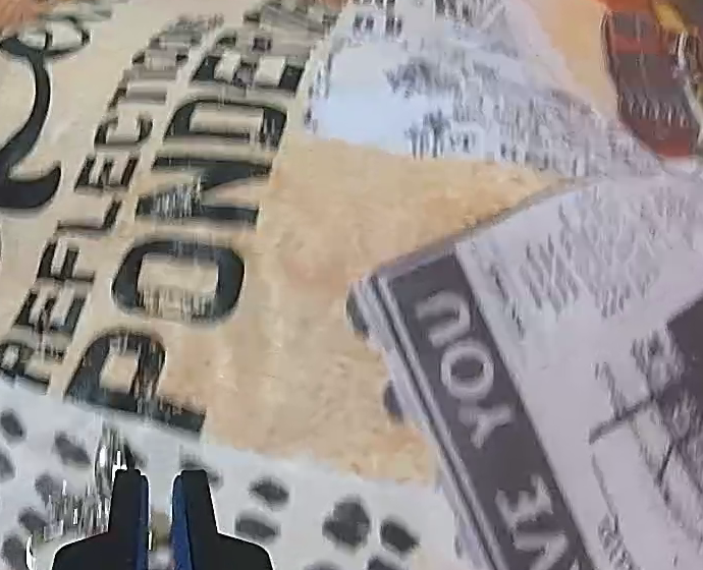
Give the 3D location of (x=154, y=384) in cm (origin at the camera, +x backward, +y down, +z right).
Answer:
(-16.5, 2.7, -5.4)

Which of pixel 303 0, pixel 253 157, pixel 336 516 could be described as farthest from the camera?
pixel 303 0

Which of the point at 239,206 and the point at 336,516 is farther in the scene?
the point at 239,206

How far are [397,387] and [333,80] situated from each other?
125 millimetres

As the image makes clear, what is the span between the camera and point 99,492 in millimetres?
145

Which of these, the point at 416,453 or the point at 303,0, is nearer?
the point at 416,453

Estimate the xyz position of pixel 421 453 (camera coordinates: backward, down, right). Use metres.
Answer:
(-0.163, 0.043, 0.020)

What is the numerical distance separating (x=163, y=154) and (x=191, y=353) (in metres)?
0.08

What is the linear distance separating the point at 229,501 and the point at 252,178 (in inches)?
3.97

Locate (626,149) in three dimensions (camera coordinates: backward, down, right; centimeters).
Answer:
(-25.3, -5.9, 12.3)

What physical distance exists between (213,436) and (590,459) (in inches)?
4.17

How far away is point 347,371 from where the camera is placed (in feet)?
0.56

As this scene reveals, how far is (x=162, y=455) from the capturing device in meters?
0.15

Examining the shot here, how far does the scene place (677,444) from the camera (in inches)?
6.54

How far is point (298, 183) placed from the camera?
7.82 inches

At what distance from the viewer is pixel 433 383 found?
173mm

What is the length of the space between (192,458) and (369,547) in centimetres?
5.2

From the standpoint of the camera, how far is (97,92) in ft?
0.74

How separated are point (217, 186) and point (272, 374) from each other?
6.6cm

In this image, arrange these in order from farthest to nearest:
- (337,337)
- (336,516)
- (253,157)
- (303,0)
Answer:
1. (303,0)
2. (253,157)
3. (337,337)
4. (336,516)

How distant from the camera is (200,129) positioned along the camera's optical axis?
211 millimetres

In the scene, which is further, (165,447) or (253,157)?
(253,157)

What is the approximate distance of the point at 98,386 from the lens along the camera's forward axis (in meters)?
0.16
